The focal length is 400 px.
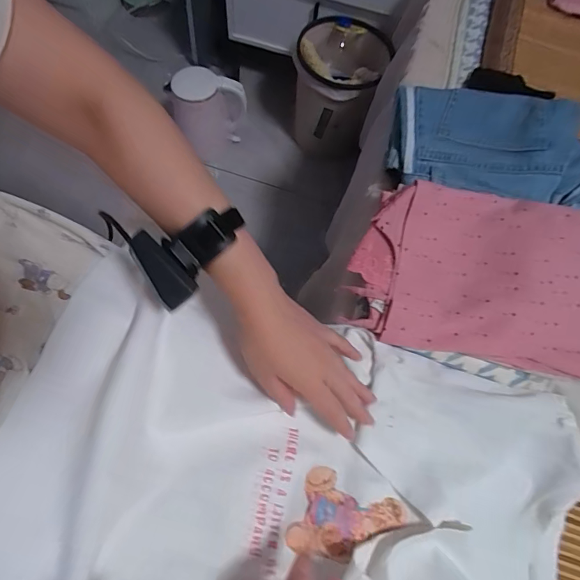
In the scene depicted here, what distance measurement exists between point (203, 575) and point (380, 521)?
0.171 metres

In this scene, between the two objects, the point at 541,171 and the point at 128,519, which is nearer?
the point at 128,519

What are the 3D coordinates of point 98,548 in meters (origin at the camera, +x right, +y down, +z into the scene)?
(-0.162, 0.215, 0.352)

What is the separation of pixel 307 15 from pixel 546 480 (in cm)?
108.7

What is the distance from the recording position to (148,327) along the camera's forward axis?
0.396m

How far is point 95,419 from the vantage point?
378mm

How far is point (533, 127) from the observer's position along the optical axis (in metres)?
0.521

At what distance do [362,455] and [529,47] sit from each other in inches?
29.29

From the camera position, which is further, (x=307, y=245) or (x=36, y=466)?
(x=307, y=245)

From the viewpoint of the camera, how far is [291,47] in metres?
1.061

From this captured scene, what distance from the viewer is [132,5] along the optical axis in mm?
1287

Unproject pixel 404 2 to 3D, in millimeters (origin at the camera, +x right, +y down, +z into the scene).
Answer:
(248, -624, 816)

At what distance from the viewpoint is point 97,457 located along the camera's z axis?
1.220 feet

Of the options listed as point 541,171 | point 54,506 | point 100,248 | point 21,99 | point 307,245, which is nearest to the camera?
point 21,99

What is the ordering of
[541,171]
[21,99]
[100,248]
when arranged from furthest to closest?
[541,171] → [100,248] → [21,99]

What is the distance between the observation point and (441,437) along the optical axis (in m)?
0.440

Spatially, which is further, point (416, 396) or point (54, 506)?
point (416, 396)

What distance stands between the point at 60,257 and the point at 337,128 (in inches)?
33.50

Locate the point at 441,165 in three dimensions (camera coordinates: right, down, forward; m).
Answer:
(0.197, -0.165, 0.515)

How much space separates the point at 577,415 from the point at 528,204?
0.234m

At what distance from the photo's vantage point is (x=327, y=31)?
95.2cm

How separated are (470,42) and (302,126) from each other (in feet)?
1.661

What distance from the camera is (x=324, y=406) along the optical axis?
15.12 inches
